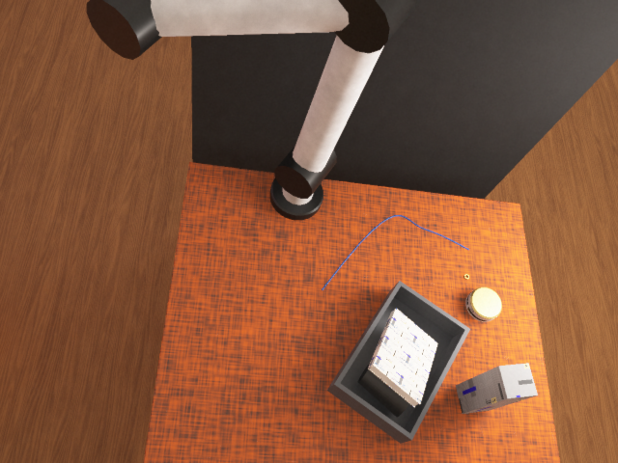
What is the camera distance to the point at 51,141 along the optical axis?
2.25 meters

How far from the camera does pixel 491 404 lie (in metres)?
1.18

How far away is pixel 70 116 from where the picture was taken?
231.7cm

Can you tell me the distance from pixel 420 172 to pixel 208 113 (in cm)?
66.8

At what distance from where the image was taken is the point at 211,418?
3.904 ft

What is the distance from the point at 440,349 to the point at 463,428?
186mm

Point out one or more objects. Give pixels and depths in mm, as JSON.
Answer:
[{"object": "can", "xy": [484, 304], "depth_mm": 1389}]

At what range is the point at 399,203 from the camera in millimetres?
1517

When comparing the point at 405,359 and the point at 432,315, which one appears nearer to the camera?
the point at 405,359

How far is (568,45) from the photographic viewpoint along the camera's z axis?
4.035 feet

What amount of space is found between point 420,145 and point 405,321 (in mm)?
548

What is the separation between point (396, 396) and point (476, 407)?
0.18m

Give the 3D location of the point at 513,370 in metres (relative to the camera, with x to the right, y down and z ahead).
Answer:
(0.417, 0.285, 1.133)

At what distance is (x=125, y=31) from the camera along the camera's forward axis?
85.2cm

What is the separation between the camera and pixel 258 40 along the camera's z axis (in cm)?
124.7

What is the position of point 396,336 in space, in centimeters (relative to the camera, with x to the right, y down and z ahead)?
(19.7, 23.7, 125.2)

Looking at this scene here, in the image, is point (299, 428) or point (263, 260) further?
point (263, 260)

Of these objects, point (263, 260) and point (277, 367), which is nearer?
point (277, 367)
